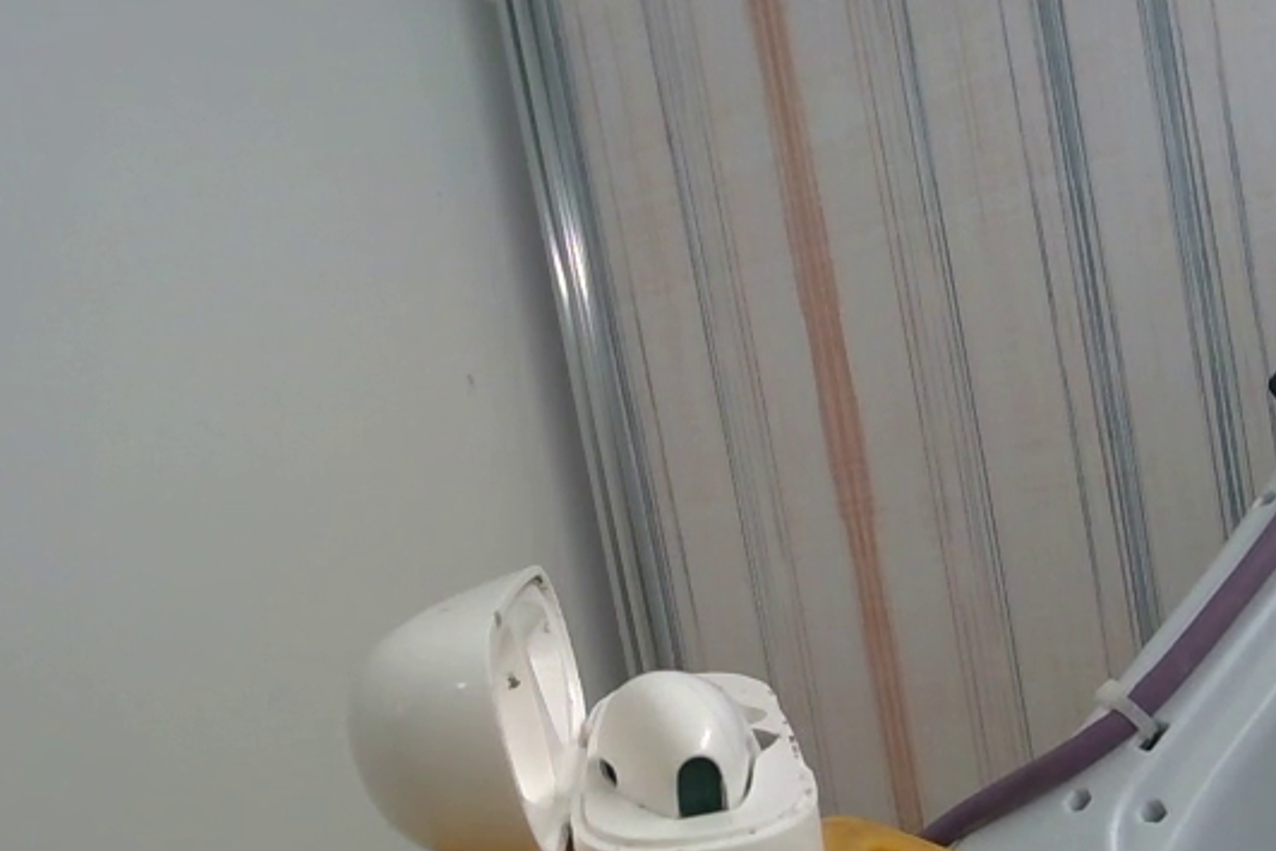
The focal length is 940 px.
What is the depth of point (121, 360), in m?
0.634
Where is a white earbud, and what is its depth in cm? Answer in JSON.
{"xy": [677, 749], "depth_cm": 7.2}
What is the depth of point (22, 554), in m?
0.574
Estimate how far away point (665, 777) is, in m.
0.072
